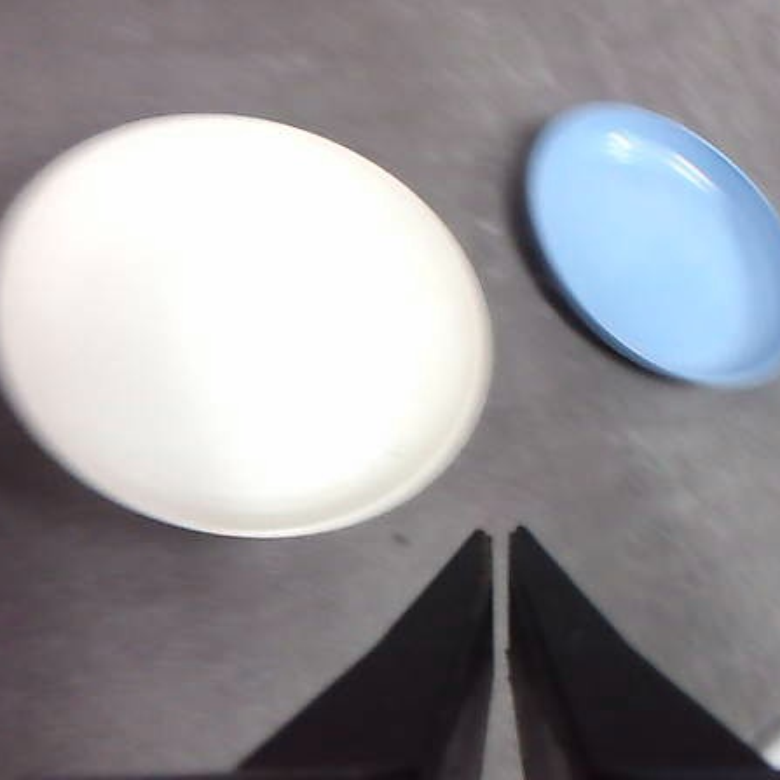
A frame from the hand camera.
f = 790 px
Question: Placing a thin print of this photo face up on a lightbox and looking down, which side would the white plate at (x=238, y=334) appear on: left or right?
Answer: left

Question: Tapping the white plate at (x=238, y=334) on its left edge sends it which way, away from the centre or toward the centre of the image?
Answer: toward the centre

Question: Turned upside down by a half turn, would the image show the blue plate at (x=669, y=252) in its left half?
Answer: yes

